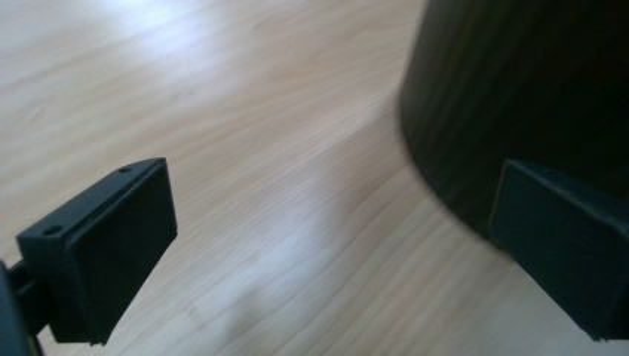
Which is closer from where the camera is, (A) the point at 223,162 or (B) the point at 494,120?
(B) the point at 494,120

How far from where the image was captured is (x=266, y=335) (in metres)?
0.145

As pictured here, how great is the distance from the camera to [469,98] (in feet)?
0.450

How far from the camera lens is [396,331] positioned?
149 millimetres

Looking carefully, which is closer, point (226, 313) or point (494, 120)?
point (494, 120)

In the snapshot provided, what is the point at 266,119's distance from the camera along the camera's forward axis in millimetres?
207

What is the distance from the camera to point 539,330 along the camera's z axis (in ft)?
0.497

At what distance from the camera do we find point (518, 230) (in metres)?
0.080

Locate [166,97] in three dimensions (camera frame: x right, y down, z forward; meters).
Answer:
(-0.098, -0.054, 0.213)

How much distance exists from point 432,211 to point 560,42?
10.2cm

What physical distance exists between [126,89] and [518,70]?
0.223 m

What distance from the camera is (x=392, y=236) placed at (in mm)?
171

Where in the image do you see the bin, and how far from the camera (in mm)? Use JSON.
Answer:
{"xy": [521, 97], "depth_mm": 115}

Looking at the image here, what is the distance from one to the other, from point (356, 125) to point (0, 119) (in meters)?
0.221

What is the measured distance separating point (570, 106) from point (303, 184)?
0.124 m

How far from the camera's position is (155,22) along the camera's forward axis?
249mm

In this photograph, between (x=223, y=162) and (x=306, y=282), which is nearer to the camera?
(x=306, y=282)

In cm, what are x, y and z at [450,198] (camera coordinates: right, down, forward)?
(7.3, 1.1, 17.3)
